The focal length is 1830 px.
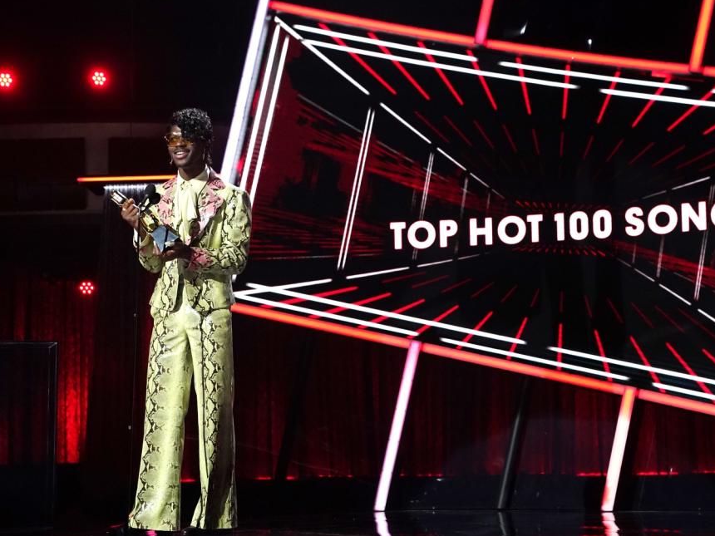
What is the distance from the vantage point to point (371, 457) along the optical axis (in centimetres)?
876

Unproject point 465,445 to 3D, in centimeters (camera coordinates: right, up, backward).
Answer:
(52, -86, -889)

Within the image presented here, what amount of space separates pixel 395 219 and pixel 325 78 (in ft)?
2.38

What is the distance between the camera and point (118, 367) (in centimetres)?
864

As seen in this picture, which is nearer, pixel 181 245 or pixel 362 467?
pixel 181 245

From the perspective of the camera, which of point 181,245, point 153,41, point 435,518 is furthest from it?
point 153,41

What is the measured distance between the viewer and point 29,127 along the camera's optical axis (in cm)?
929

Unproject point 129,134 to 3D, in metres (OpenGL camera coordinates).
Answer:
(-1.14, 0.67, -9.13)

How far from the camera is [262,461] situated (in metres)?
8.85

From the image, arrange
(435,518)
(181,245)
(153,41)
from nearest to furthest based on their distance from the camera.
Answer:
(181,245), (435,518), (153,41)

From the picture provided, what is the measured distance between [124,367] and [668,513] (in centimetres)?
262

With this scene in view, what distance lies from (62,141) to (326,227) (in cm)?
168

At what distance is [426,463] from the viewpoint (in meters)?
9.07

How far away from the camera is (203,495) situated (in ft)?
19.7

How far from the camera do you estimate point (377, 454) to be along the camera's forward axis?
343 inches

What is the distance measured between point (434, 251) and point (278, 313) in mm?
777

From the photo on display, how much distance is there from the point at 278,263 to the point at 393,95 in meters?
0.96

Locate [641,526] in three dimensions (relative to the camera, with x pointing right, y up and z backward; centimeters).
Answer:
(110, -100, -707)

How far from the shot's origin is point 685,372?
27.1 feet

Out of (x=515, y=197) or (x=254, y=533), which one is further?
(x=515, y=197)

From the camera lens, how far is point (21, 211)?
9343 millimetres

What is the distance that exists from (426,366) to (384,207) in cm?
100
